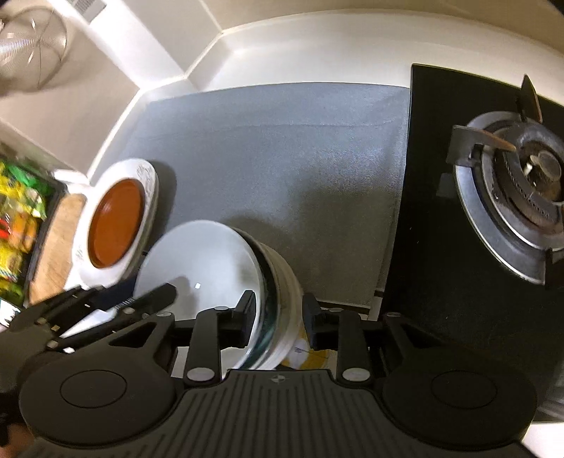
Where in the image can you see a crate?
[17, 218]

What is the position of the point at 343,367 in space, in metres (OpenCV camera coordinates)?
(0.017, 0.033, 0.060)

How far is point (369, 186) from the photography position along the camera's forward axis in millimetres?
255

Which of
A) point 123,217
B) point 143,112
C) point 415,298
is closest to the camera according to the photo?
point 415,298

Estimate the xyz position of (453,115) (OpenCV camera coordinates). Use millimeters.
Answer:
(214, -150, 247)

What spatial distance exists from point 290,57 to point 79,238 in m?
0.489

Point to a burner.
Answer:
(521, 197)

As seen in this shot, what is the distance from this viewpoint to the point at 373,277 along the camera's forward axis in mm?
225

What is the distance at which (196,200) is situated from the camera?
1.111 ft

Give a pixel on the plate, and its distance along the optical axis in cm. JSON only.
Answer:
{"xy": [115, 221], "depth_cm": 36.4}

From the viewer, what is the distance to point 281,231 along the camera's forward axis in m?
0.274

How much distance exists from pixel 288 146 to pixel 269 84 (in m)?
0.139

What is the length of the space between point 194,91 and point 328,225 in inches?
14.74

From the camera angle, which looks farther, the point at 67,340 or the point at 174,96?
the point at 174,96

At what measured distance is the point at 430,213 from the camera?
0.745ft

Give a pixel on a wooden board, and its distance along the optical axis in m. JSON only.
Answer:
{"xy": [56, 242], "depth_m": 0.475}

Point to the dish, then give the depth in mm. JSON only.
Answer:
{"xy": [148, 175], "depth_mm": 346}

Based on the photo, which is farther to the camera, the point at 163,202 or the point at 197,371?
the point at 163,202

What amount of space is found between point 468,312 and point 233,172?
0.308 m

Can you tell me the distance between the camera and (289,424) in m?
0.043

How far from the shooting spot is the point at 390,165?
0.813ft

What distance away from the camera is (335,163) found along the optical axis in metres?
0.280
